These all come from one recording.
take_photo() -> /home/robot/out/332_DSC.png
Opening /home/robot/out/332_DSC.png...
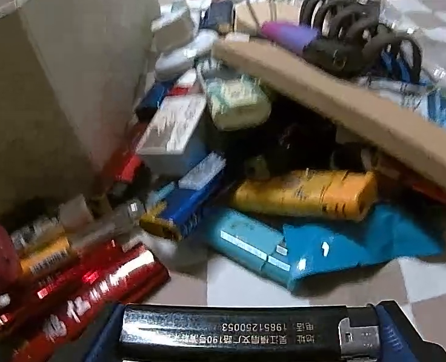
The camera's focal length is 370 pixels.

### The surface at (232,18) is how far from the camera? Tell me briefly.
It's roughly 299 mm from the lens.

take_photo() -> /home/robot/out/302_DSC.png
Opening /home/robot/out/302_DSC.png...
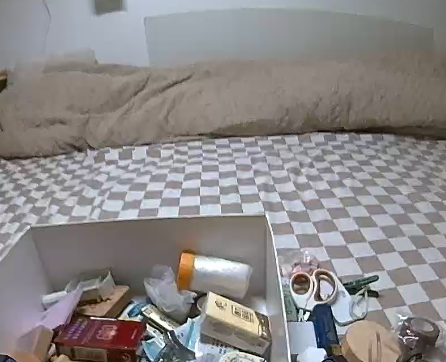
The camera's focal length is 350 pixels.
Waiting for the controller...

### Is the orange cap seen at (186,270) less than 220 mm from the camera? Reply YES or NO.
NO

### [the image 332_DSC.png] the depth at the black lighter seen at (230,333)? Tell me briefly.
It's roughly 103 mm from the lens.

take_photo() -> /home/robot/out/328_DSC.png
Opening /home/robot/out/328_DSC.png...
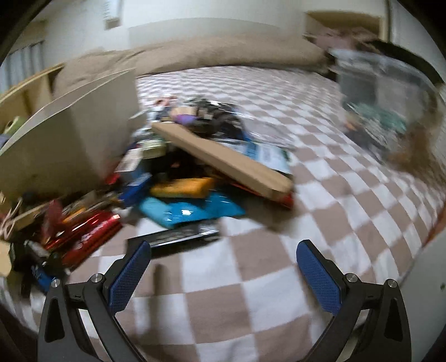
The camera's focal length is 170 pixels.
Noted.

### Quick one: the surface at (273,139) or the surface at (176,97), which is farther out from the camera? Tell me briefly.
That's the surface at (176,97).

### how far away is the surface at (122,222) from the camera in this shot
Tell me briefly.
The camera is 145 mm from the surface at (122,222).

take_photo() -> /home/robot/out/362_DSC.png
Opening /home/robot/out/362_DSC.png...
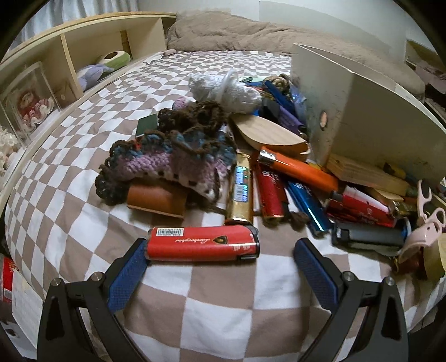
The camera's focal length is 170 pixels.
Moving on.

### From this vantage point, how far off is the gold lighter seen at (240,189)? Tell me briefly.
About 128 mm from the camera.

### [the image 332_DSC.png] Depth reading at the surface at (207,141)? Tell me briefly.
Looks like 184 mm.

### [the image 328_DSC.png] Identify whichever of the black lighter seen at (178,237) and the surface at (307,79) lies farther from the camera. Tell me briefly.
The surface at (307,79) is the farther one.

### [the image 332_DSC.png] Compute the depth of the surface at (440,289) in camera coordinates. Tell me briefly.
It's about 120 mm away.

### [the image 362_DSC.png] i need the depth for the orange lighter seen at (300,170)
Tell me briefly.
That's 138 mm.

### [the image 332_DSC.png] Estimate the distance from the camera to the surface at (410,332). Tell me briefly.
87 mm from the camera.

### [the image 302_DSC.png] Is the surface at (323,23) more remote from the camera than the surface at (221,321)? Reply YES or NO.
YES

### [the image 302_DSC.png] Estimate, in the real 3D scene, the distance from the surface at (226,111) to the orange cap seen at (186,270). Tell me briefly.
Best guess: 732 mm.

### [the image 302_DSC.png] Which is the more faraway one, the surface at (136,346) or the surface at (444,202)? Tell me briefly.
It's the surface at (444,202).

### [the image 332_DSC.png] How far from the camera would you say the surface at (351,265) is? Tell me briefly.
The surface at (351,265) sits about 132 mm away.

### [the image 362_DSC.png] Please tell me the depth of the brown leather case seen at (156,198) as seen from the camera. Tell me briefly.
It's 115 mm away.

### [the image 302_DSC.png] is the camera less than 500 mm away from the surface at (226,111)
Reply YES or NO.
NO

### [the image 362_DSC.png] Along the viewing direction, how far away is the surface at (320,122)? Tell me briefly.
Roughly 159 mm.

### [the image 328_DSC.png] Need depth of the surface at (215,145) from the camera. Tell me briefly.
Close to 162 mm.

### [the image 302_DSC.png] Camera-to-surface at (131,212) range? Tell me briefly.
Approximately 654 mm.

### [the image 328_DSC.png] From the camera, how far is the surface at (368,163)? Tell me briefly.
It's roughly 212 mm from the lens.

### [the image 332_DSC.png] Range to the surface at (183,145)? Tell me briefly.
175 mm, roughly.

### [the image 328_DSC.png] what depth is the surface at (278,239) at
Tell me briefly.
That's 127 mm.

